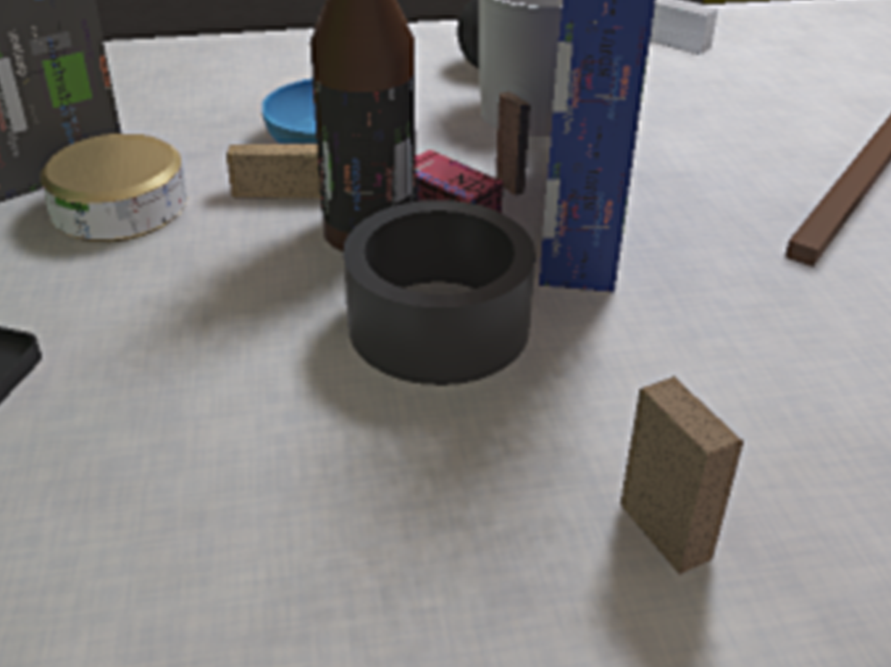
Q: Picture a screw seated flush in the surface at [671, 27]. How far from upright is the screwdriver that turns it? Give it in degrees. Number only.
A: 90
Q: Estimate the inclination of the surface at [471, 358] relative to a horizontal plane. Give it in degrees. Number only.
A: 90
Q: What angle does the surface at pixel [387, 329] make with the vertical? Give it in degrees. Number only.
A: 0
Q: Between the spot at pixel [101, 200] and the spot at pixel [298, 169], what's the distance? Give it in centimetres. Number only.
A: 12.2
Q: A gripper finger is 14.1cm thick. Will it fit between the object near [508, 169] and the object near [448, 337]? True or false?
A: false
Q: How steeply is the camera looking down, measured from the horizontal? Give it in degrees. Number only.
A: 39
